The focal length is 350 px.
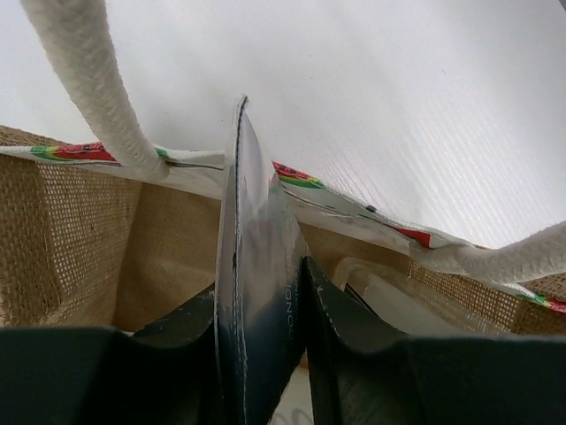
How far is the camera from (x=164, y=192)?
249 mm

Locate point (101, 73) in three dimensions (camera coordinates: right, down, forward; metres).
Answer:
(-0.041, -0.032, 0.077)

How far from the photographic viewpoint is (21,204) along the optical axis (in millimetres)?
118

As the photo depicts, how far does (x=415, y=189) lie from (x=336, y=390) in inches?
8.94

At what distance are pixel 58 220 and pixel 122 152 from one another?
5.5cm

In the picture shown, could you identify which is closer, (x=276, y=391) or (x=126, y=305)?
(x=276, y=391)

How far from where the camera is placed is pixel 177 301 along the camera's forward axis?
254mm

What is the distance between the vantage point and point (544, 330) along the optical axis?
123 millimetres

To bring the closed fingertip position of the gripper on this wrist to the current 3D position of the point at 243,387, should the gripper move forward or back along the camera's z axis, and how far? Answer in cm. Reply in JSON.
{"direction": "back", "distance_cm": 6.6}

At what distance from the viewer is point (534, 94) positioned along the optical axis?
265mm

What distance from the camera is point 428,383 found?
0.107 feet

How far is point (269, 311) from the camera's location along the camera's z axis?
0.329 ft

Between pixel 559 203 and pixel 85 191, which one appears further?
pixel 559 203

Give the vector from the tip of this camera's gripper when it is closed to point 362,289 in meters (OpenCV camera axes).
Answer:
(0.062, 0.034, 0.107)

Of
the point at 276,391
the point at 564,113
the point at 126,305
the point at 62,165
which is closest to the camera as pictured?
the point at 276,391

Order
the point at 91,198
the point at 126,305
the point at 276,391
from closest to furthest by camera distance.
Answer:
the point at 276,391
the point at 91,198
the point at 126,305

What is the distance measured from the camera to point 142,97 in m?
0.253

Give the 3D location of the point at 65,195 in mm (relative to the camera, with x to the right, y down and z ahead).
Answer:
(-90, -8, 141)

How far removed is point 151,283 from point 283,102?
164 millimetres

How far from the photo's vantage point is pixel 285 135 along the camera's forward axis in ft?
0.845

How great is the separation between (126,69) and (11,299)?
0.643ft

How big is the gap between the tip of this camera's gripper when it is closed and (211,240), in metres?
0.115

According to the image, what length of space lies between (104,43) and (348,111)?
210 mm

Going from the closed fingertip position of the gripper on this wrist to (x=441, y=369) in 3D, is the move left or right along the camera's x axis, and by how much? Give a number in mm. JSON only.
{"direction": "right", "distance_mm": 19}

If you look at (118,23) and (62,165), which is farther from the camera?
(118,23)

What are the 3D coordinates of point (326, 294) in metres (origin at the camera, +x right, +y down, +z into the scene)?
(0.013, 0.023, 0.101)

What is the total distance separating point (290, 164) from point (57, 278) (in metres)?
0.168
